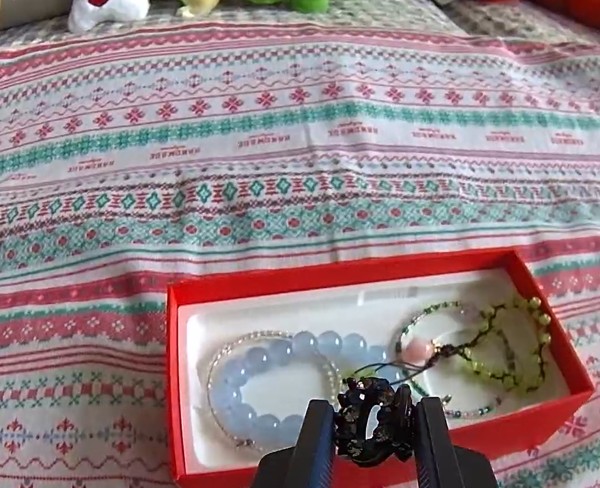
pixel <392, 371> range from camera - 19cm
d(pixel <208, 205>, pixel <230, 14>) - 38cm
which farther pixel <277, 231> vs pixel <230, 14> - pixel <230, 14>
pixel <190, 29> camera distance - 44cm
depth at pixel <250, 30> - 44cm
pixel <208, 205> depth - 30cm
